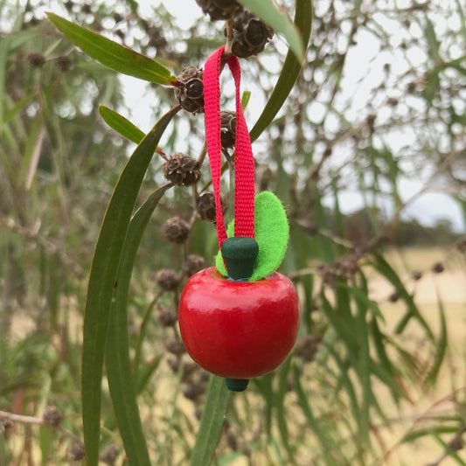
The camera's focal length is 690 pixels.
<question>What's the depth to the ribbon loop located at (239,149) (centimeters)? A rough figure will do. Return JSON.</question>
<answer>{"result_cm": 21}</answer>
<question>What's the distance from my viewpoint to the hanging ornament located at (246,265) (centimeters)? A rough figure will do. Return JSON.</question>
<answer>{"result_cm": 22}</answer>
<question>How far away does the brown seed pod located at (191,89) sit from the point where this was shot (centimeters)? A rough figure will do. Return JSON.</question>
<answer>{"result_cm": 21}</answer>
<question>Is the surface at (243,300) out past 10 cm from the camera? Return JSON.</question>
<answer>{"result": true}</answer>
<question>Would you say the surface at (275,326) sits under 14 cm away from the camera? Return JSON.</question>
<answer>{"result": false}</answer>
<question>Guess how far the surface at (122,217) is from the lens. Answer in centimeters. A rough figure will do. Return JSON.</question>
<answer>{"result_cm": 21}</answer>
<question>Give me the depth of the surface at (240,180). Answer in centimeters. A rough figure will do. Return JSON.</question>
<answer>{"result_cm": 22}</answer>
